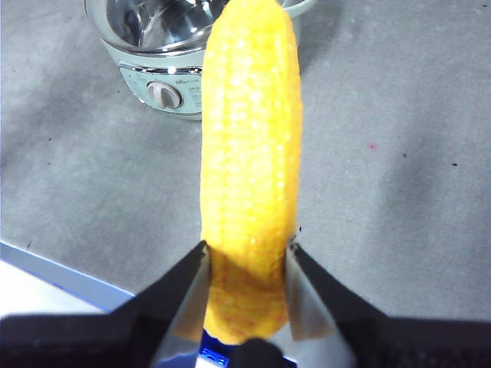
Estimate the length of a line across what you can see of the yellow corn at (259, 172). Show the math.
Physical span ≈ 3.5 cm
Endpoints: (201, 171), (298, 173)
Span in pixels = √((298 - 201)² + (173 - 171)²) = 97 px
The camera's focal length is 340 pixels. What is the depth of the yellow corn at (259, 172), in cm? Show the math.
Depth = focal length × physical span / span in pixels = 340 × 3.5 / 97 = 12.3 cm
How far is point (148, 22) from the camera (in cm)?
46.7
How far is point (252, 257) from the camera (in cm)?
12.1
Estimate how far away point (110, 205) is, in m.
0.445
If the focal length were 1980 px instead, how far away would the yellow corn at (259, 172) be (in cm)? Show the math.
Depth = focal length × physical span / span in pixels = 1980 × 3.5 / 97 = 71.4 cm
